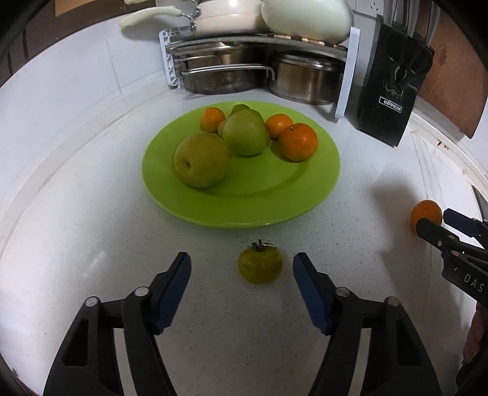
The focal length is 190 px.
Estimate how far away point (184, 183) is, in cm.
16.8
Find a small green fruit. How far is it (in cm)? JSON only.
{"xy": [260, 266], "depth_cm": 11.2}
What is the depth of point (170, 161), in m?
0.19
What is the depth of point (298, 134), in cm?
17.0
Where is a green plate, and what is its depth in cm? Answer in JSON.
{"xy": [305, 198], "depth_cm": 14.9}
